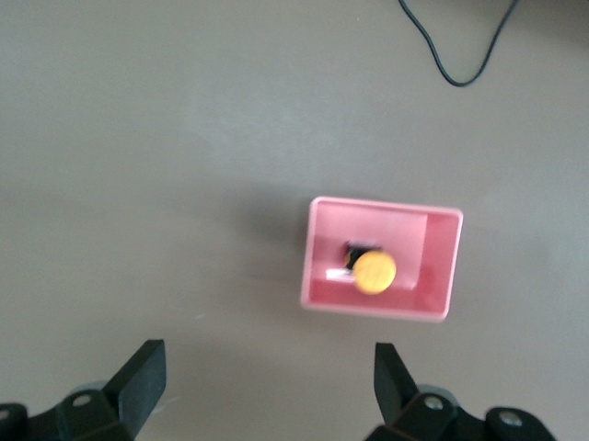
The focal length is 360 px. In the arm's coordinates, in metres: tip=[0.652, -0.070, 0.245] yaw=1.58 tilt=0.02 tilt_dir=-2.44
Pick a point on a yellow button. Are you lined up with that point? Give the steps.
Yellow button: at (375, 266)
Spot straight below the gripper: (287, 251)
Offset right in the picture ~ 0.083 m
Offset up in the picture ~ -0.001 m
Picture right, in the arm's axes = (cos(yaw), sin(yaw)) = (cos(1.58), sin(1.58)) = (-0.009, 1.000)
Picture up, in the arm's axes = (-sin(yaw), cos(yaw)) = (-1.000, -0.009)
Move = offset right * picture right + offset up * picture up = 0.083 * (-0.009, 1.000) + (-0.001) * (-1.000, -0.009) = (0.000, 0.083) m
Target = tip + move = (0.652, -0.070) + (0.000, 0.083) = (0.652, 0.013) m
Length of the move = sqrt(0.000**2 + 0.083**2) = 0.083 m
Lined up (within 0.02 m)? 0.083 >= 0.02, so no
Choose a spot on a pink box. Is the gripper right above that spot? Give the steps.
Pink box: at (420, 234)
Spot straight below the gripper: (287, 251)
Offset right in the picture ~ 0.151 m
Offset up in the picture ~ 0.018 m
Picture right, in the arm's axes = (cos(yaw), sin(yaw)) = (cos(1.58), sin(1.58)) = (-0.009, 1.000)
Picture up, in the arm's axes = (-sin(yaw), cos(yaw)) = (-1.000, -0.009)
Move = offset right * picture right + offset up * picture up = 0.151 * (-0.009, 1.000) + 0.018 * (-1.000, -0.009) = (-0.019, 0.151) m
Target = tip + move = (0.652, -0.070) + (-0.019, 0.151) = (0.633, 0.081) m
Length of the move = sqrt((-0.019)**2 + 0.151**2) = 0.152 m
Lined up (within 0.02 m)? 0.152 >= 0.02, so no
